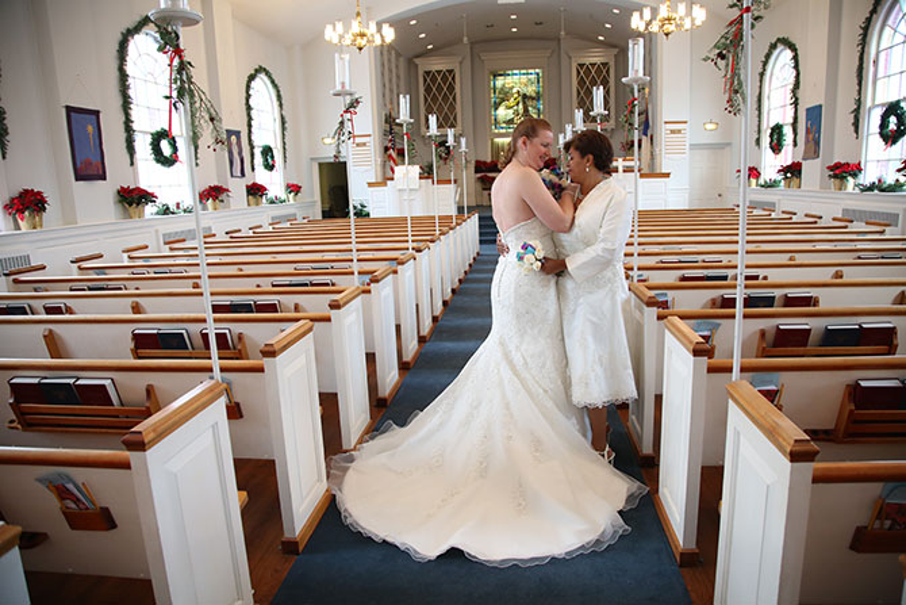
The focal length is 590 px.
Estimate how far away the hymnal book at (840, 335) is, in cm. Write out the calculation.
Endpoints: (821, 335), (860, 335)
Physical size ≈ 18.7 cm
Size in pixels = 860 - 821 = 39 px
Distance = focal length × physical size / size in pixels = 590 × 18.7 / 39 = 282.9 cm
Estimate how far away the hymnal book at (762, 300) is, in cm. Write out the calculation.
Endpoints: (744, 300), (776, 300)
Physical size ≈ 18.9 cm
Size in pixels = 776 - 744 = 32 px
Distance = focal length × physical size / size in pixels = 590 × 18.9 / 32 = 348.5 cm
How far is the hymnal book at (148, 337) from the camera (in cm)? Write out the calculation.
Endpoints: (131, 339), (158, 339)
Physical size ≈ 15.3 cm
Size in pixels = 158 - 131 = 27 px
Distance = focal length × physical size / size in pixels = 590 × 15.3 / 27 = 334.3 cm
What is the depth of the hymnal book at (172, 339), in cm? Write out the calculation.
Endpoints: (158, 339), (190, 339)
Physical size ≈ 17.8 cm
Size in pixels = 190 - 158 = 32 px
Distance = focal length × physical size / size in pixels = 590 × 17.8 / 32 = 328.2 cm
